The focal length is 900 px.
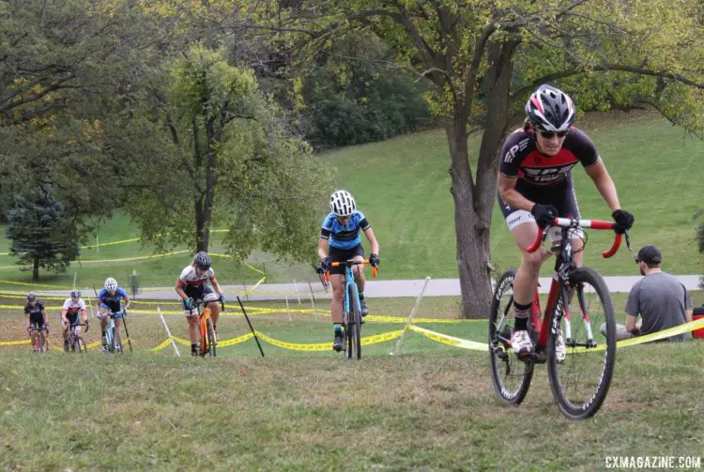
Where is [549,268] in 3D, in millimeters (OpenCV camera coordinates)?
(9553, 1588, 43469)

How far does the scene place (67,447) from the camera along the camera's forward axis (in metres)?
5.82

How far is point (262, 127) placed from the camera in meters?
34.7

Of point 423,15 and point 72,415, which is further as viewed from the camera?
point 423,15

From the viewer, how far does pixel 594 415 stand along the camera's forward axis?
19.5ft

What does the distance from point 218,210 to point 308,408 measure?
3294 centimetres

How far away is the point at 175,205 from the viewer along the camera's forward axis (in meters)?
36.2

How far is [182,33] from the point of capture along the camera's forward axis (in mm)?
18812

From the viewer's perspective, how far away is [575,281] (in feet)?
19.3

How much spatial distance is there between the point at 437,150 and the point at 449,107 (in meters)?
51.2

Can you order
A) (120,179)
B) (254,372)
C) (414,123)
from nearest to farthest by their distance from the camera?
1. (254,372)
2. (120,179)
3. (414,123)

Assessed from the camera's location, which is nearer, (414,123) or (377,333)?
(377,333)

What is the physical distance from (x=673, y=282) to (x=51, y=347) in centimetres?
2004

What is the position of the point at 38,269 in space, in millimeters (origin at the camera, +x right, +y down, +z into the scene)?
(-16927, 1822, 48469)

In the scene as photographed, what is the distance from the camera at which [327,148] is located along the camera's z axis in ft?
242

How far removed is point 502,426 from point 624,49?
556 inches

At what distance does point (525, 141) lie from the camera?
20.0ft

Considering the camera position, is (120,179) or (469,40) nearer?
(469,40)

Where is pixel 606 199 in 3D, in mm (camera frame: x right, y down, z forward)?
(1762, -253, 6215)

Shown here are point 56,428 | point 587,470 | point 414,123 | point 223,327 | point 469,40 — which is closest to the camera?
point 587,470

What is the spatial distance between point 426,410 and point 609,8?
13.4 m

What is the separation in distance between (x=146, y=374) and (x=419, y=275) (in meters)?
36.8

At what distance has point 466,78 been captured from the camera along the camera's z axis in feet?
65.6
